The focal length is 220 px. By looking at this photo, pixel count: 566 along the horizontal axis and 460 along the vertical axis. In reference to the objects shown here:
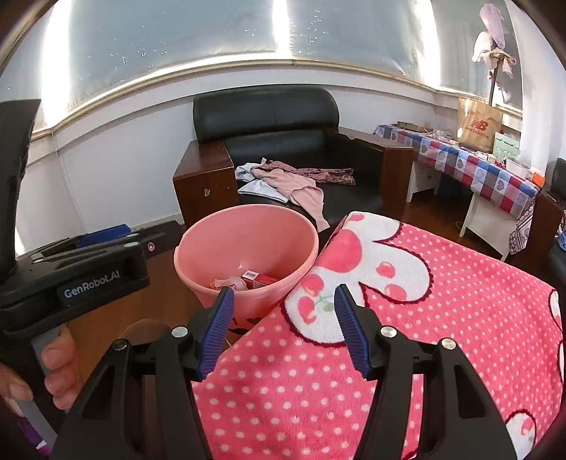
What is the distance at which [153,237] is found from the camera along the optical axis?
0.12 metres

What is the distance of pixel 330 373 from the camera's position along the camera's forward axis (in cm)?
18.4

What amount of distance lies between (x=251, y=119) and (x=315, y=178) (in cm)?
47.6

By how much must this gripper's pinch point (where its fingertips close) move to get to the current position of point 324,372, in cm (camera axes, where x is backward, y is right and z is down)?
(-5.7, 4.1, 10.5)

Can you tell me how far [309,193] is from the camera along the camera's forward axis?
77.7cm

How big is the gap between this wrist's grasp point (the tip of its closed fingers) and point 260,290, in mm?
119

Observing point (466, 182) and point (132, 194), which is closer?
point (466, 182)

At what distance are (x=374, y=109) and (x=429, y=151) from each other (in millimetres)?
571

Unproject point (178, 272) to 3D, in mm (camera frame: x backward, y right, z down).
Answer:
(-269, -144, 54)

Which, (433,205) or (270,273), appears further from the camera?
(433,205)

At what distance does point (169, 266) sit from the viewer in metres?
1.05

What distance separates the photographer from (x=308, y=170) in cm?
100.1

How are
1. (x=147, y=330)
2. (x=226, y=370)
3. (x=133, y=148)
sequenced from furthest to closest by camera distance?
(x=133, y=148) → (x=147, y=330) → (x=226, y=370)

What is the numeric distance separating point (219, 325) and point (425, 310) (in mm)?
263

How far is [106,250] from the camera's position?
0.228 feet

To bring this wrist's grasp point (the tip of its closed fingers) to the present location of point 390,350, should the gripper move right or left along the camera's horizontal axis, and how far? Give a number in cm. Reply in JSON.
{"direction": "right", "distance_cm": 3.7}

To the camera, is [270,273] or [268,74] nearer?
[270,273]

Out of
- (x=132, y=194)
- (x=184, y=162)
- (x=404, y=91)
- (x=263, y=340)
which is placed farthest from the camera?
(x=404, y=91)

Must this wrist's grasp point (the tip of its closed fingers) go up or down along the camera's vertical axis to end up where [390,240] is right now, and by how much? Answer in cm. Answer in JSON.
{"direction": "up", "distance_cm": 2.5}

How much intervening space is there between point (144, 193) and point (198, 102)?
686 mm

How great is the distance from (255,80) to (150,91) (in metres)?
0.61

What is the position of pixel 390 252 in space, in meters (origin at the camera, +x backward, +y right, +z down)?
(-0.321, 0.172, 0.031)

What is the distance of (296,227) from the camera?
387mm

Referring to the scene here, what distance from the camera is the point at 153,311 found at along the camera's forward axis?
2.626 feet

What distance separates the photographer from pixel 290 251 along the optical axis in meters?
0.42

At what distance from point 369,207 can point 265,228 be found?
1.682 feet

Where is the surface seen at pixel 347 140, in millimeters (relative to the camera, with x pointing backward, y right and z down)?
(-915, 296, -428)
